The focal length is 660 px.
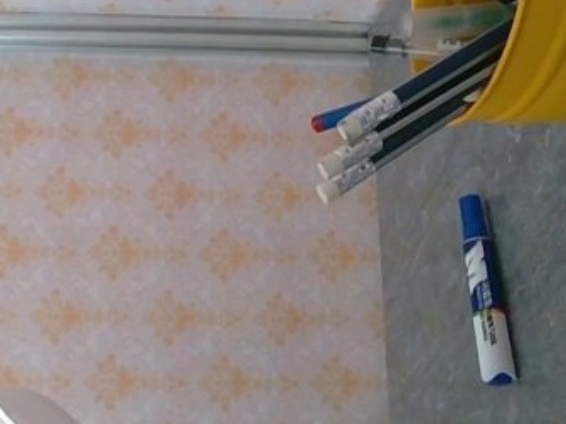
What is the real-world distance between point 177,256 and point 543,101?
551 millimetres

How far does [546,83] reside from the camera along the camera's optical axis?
0.720 feet

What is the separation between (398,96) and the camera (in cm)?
20.6

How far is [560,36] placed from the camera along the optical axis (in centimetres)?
20.8

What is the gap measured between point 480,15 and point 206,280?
511 millimetres

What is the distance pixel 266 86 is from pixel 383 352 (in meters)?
0.341

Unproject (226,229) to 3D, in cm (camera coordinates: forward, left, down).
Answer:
(75.2, 6.5, 2.1)

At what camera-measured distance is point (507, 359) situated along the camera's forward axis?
1.354 ft

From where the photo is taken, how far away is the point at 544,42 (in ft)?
0.683

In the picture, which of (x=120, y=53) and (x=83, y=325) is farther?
(x=120, y=53)

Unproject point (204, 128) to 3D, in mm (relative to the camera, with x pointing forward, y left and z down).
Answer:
(781, 93, -97)

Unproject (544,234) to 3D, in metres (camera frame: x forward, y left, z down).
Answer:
(0.396, -0.149, 0.014)

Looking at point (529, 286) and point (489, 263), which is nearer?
point (529, 286)

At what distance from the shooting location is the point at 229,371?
2.320ft

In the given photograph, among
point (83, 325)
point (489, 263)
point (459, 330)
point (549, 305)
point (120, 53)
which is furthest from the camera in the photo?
point (120, 53)

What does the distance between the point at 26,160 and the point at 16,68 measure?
116 mm

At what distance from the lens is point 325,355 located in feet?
2.390

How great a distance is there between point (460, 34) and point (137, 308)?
524 mm

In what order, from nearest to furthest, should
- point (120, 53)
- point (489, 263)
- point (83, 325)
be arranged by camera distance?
point (489, 263)
point (83, 325)
point (120, 53)

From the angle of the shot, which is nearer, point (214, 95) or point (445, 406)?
point (445, 406)

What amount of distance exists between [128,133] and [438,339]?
42.7cm

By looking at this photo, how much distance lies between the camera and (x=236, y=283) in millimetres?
736

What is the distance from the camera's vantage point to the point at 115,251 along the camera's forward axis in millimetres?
724
